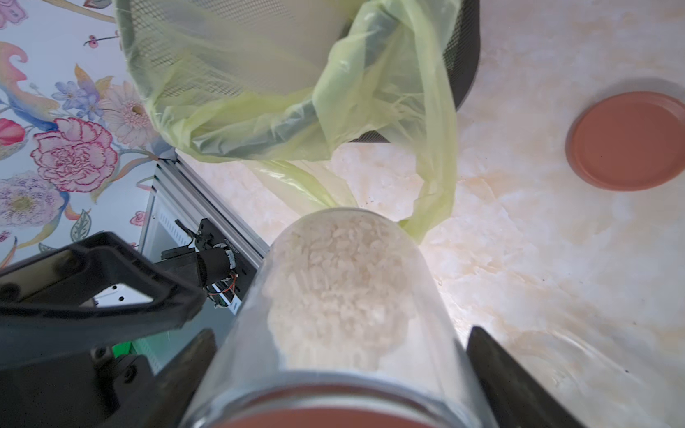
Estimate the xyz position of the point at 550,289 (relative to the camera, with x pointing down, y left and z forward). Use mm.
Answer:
(74, -221, 302)

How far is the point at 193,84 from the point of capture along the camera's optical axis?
7.70 inches

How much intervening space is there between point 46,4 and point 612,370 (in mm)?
859

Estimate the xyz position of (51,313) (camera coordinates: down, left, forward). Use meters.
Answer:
(0.032, 0.102, 0.098)

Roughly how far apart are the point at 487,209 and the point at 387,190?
123 millimetres

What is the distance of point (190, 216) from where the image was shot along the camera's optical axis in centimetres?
62.1

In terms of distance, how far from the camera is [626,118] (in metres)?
0.238

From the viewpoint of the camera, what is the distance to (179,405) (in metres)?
0.077

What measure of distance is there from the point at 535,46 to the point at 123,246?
0.381 m

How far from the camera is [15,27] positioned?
0.389 metres

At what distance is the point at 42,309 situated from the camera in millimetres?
98

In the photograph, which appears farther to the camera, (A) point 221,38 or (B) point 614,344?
(B) point 614,344

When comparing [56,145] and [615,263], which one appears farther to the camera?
[56,145]

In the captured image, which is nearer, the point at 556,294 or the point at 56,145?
the point at 556,294

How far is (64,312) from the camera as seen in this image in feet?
0.323

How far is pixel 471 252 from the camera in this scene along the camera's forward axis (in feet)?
1.101

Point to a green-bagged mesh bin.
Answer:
(466, 41)

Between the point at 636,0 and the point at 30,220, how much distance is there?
958 millimetres
